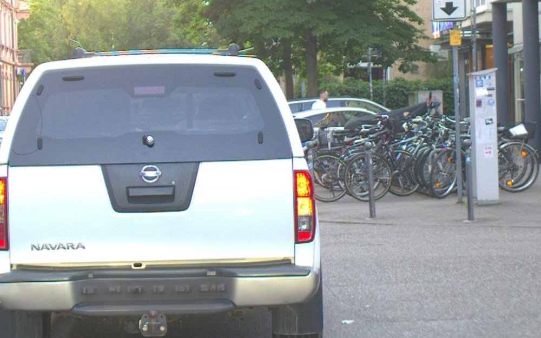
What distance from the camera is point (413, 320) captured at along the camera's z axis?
12696 mm

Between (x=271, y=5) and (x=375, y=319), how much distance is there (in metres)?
31.3

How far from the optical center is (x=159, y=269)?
373 inches

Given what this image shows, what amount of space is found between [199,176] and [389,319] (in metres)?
3.64

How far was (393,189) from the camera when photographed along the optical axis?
2791 cm

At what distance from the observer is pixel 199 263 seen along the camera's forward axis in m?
9.46

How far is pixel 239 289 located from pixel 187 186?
1.94ft

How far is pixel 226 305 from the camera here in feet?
31.1

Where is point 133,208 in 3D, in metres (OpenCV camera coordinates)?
(-0.70, 0.20, 9.42)

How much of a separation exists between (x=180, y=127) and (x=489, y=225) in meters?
11.2

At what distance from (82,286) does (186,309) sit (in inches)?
21.7

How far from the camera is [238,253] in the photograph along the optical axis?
31.0 ft

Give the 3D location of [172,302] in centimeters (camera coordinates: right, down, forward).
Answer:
(-50, 68, 948)

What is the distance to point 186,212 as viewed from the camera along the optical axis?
9.40 m

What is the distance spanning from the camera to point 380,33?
142 feet

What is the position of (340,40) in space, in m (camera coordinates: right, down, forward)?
(1.79, -3.28, 47.60)

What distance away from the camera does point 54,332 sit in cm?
1032
